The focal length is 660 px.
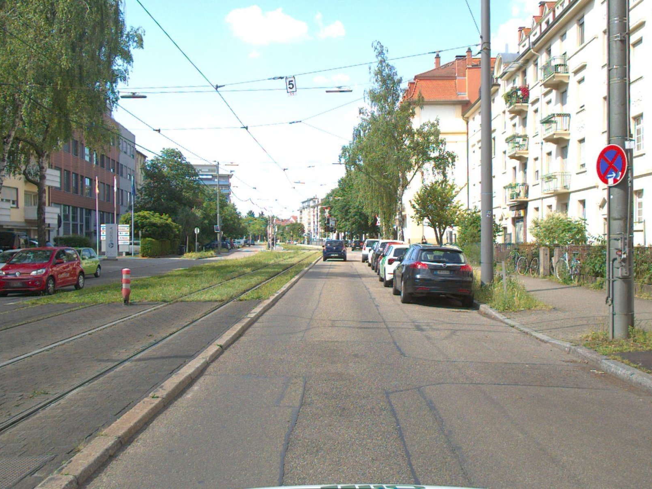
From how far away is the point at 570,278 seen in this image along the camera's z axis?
2050cm

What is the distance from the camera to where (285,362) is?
8.39 meters

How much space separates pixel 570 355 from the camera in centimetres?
953

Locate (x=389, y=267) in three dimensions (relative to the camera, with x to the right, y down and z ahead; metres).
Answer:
(2.21, 0.76, 22.71)

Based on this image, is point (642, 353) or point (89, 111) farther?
point (89, 111)

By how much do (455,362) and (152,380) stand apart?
3.90 metres

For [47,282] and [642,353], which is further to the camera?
[47,282]

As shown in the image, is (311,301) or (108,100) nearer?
(311,301)

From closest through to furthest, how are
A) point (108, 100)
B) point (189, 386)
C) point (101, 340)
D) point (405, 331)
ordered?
point (189, 386), point (101, 340), point (405, 331), point (108, 100)

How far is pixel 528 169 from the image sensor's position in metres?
46.7

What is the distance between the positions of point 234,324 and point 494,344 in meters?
4.32

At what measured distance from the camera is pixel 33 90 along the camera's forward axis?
75.7 feet

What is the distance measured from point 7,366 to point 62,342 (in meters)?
1.78

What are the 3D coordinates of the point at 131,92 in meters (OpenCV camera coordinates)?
(-9.54, -7.14, 32.48)

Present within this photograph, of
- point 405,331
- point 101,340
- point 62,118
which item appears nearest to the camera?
point 101,340

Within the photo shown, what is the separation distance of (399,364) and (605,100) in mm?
29590

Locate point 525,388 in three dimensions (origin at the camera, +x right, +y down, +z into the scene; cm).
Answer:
(218, 150, 718)

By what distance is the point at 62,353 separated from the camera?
899 cm

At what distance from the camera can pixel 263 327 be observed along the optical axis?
37.9 feet

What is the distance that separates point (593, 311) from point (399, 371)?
715 centimetres

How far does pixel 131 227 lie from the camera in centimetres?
6253

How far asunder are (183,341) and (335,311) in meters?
4.81

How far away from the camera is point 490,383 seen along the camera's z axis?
7381 millimetres
